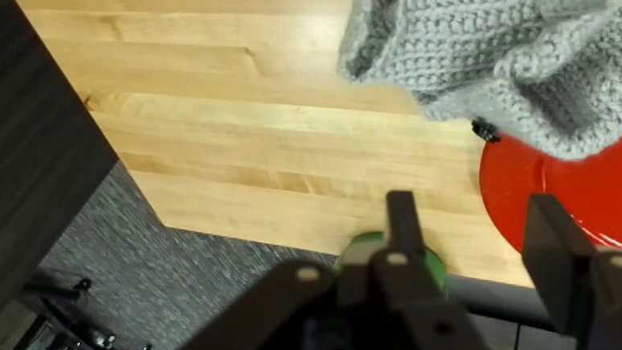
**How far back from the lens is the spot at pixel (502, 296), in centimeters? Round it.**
223

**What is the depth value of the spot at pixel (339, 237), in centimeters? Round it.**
57

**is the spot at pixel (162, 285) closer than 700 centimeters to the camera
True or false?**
True

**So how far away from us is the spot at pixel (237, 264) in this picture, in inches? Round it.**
118

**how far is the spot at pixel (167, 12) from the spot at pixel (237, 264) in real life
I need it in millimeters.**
2642

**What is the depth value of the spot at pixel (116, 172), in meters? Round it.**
2.73

